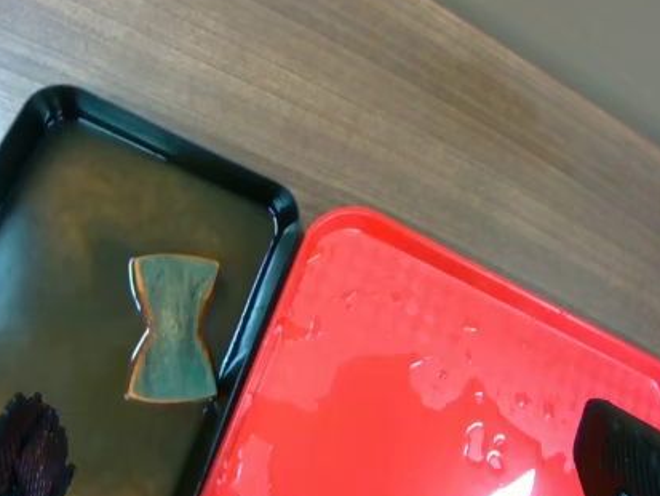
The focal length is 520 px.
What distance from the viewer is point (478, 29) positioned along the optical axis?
1.656ft

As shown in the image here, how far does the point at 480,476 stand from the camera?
40.8 centimetres

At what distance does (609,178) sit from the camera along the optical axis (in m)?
0.53

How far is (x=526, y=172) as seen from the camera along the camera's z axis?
0.49 m

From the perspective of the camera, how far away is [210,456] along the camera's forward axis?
33.0 centimetres

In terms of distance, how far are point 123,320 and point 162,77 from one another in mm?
181

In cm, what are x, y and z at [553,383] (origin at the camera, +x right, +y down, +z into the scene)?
(19.3, 11.7, 45.0)

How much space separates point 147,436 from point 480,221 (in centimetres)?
31.6

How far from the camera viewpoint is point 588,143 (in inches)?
20.79

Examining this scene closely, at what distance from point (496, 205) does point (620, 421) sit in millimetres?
406

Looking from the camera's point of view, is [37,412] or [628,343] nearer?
[37,412]

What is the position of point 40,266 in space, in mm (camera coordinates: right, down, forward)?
(-184, 12, 324)

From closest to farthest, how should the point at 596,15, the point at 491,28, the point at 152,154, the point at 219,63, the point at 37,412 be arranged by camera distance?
the point at 37,412 < the point at 152,154 < the point at 219,63 < the point at 596,15 < the point at 491,28

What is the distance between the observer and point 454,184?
457 millimetres

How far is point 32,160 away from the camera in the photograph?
33.3cm

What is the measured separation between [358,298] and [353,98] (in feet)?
0.56

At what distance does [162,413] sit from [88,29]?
10.86 inches

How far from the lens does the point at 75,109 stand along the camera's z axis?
0.34 m

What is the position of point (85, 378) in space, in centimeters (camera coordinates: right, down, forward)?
(-15.4, 8.2, 32.1)

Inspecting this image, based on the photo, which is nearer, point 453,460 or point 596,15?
point 453,460

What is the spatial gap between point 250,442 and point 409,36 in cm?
36.9

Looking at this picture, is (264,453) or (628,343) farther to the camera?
(628,343)

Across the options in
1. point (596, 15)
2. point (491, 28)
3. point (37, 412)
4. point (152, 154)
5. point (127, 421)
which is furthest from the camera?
point (491, 28)
